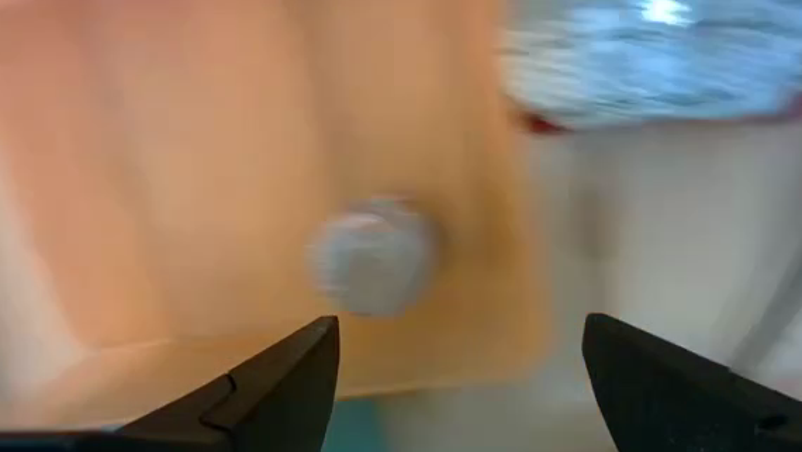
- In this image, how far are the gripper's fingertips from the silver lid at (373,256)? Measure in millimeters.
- Roughly 50 mm.
